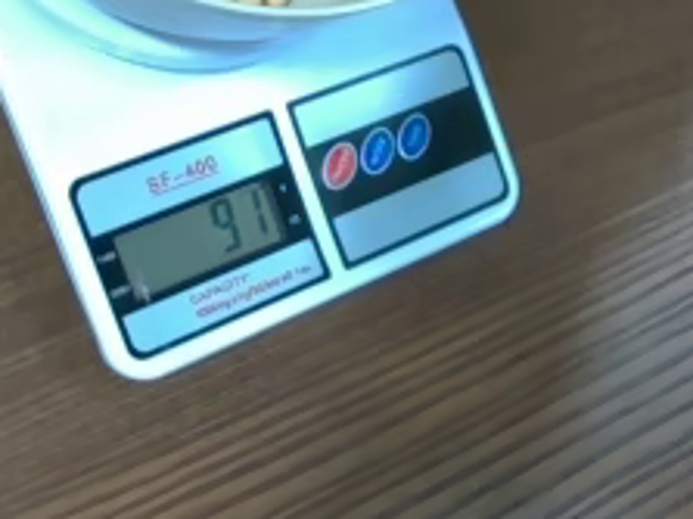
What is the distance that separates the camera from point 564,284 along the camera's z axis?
14.43 inches

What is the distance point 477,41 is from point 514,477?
0.504 feet

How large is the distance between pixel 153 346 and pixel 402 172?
0.098 metres

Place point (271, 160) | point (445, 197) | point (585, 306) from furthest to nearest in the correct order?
point (585, 306)
point (445, 197)
point (271, 160)

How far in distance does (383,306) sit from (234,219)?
64mm

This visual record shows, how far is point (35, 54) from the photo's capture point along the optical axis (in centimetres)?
28.1

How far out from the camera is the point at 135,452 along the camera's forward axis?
30.1 centimetres

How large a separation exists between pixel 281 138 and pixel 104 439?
10.5 cm

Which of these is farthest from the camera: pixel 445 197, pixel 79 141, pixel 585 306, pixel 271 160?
pixel 585 306

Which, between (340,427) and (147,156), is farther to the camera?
(340,427)

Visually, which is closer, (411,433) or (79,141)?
(79,141)

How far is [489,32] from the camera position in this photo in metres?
0.369

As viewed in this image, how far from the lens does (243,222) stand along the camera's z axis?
1.003 feet

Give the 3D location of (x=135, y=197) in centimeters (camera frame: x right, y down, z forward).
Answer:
(-6.2, -1.8, 29.0)

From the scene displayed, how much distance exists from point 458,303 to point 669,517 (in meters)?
0.110

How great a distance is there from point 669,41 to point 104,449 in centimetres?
26.5

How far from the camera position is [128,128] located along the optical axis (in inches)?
11.42

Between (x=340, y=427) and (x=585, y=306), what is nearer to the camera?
(x=340, y=427)

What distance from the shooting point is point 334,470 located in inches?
12.77

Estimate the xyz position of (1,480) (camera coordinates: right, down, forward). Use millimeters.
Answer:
(-99, 63, 285)

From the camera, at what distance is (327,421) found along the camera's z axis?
0.325m

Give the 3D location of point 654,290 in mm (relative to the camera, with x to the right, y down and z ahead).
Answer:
(113, 11, 381)

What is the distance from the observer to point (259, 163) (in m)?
0.307
